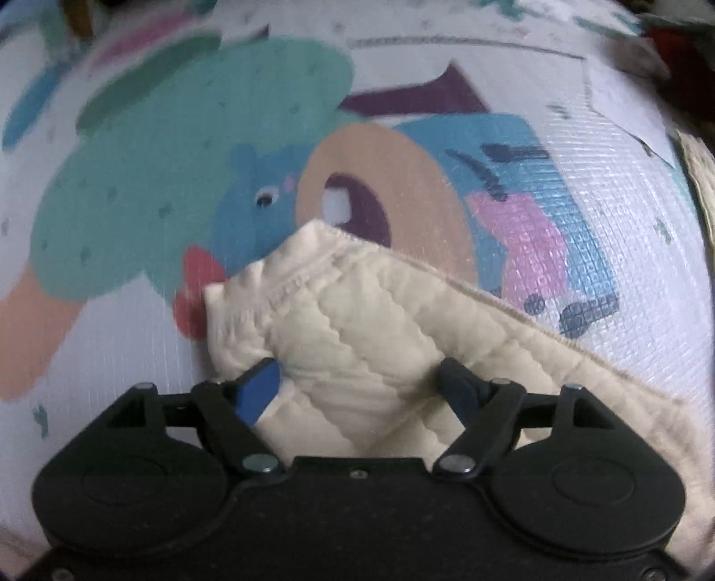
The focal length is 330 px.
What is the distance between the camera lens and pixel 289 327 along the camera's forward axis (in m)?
0.157

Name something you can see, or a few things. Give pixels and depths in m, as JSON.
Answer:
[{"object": "colourful play mat", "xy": [179, 157], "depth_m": 0.215}, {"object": "cream quilted garment", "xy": [358, 322], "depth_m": 0.161}]

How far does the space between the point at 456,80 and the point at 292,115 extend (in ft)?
0.480

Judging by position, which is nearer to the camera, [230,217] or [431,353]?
[431,353]

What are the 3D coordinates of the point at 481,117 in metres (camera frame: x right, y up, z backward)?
(0.095, 0.136, -0.226)

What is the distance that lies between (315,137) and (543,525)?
23.8cm

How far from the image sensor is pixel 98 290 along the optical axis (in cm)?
17.8

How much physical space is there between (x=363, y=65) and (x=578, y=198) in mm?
213

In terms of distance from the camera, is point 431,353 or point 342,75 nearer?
point 431,353

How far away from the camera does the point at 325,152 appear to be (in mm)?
211

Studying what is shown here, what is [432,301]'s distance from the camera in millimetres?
170

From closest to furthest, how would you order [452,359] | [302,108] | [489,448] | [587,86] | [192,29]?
[489,448], [452,359], [302,108], [587,86], [192,29]

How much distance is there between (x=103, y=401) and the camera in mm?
153

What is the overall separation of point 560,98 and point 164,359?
0.391m

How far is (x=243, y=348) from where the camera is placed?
6.11 inches

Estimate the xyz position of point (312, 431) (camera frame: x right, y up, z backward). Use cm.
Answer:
(-2.3, -6.8, -14.9)

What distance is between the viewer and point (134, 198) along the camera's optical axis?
20.4 centimetres

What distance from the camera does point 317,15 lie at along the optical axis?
0.973 ft
